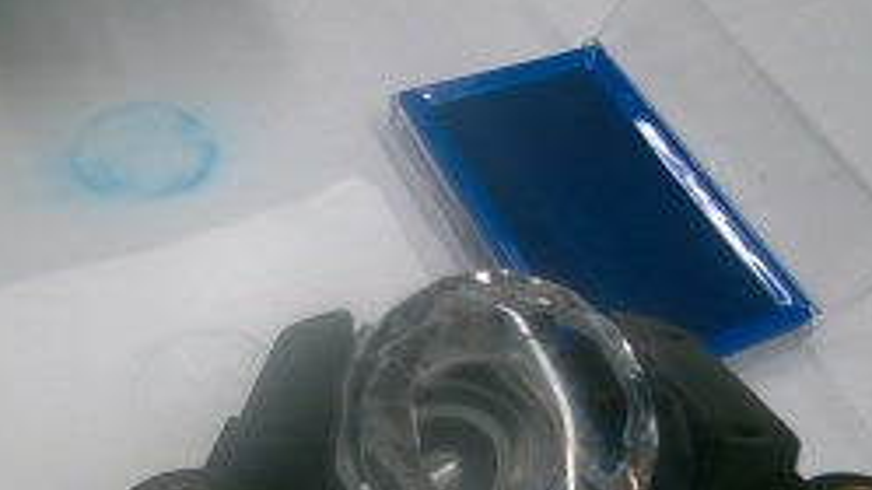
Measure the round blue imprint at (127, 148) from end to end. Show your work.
Real size ≈ 4.7 cm
Edge pixels: (75, 148), (215, 148)
Apparent size = 215 − 75 = 140 px
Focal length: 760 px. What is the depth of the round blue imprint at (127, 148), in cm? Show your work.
Distance from the camera = focal length × real size / apparent size = 760 × 4.7 / 140 = 25.5 cm
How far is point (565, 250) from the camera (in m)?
0.240
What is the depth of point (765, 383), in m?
0.238
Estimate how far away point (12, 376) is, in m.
0.216
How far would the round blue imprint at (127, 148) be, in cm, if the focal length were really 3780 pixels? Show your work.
Distance from the camera = focal length × real size / apparent size = 3780 × 4.7 / 140 = 126.9 cm
